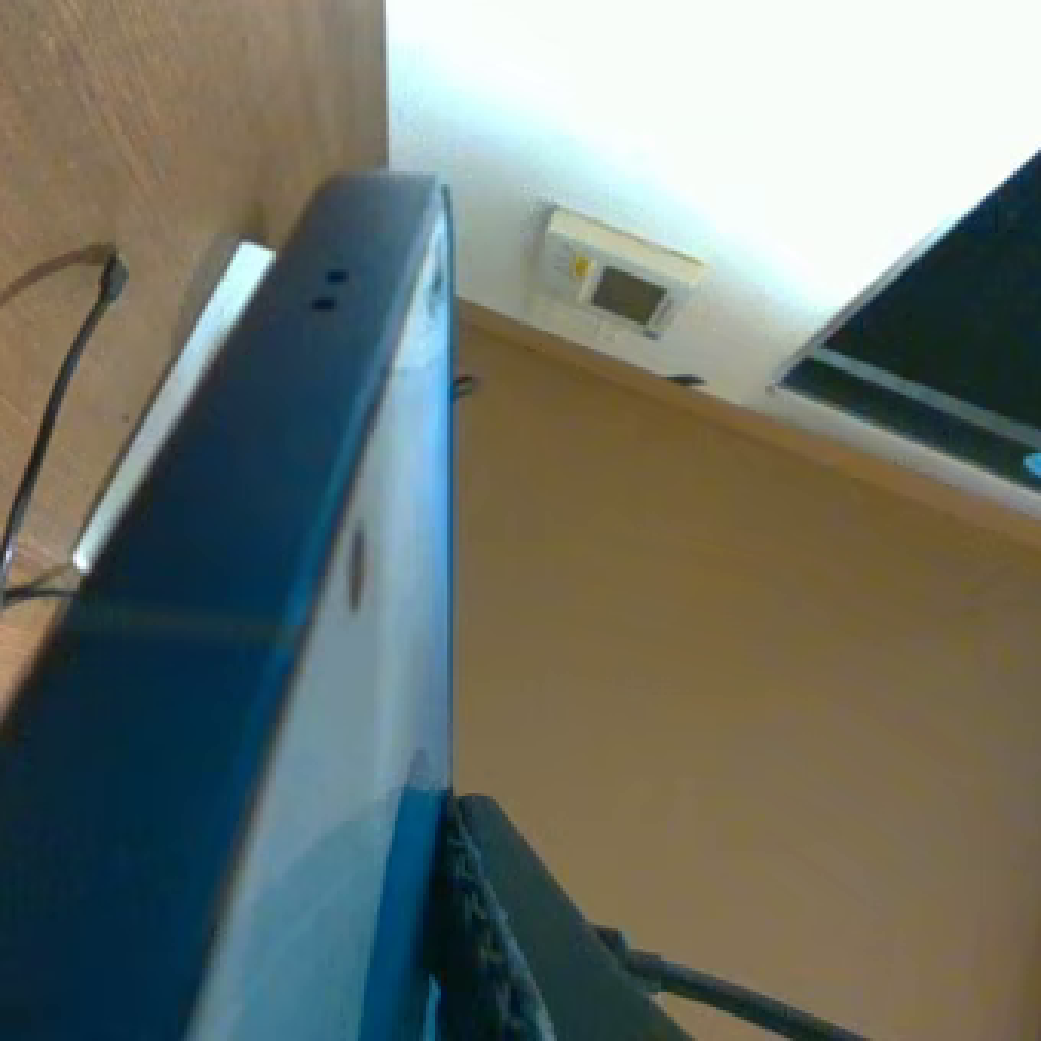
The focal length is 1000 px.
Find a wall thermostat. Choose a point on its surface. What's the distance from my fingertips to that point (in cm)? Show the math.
Where the fingertips would meet: at (366, 843), depth: about 9.5 cm
Wall thermostat: at (607, 274), depth: about 78.7 cm
Forward = object depth - fingertip depth = 78.7 - 9.5 = 69.2 cm
Right of the fingertips: about 18.4 cm
Down from the fingertips: about -20.6 cm
Total distance = sqrt(forward^2 + right^2 + down^2) = sqrt(69.2^2 + 18.4^2 + (-20.6)^2) = 74.5 cm
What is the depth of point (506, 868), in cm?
8.3
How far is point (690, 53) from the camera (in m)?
0.552
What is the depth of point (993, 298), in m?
0.678
